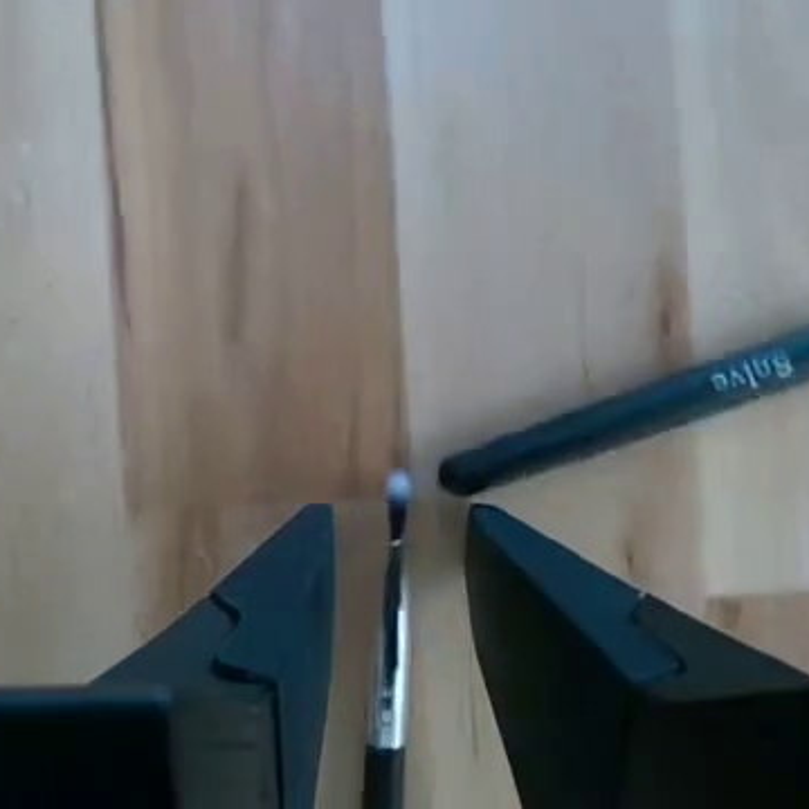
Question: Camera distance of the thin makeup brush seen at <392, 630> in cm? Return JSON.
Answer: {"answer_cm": 11}

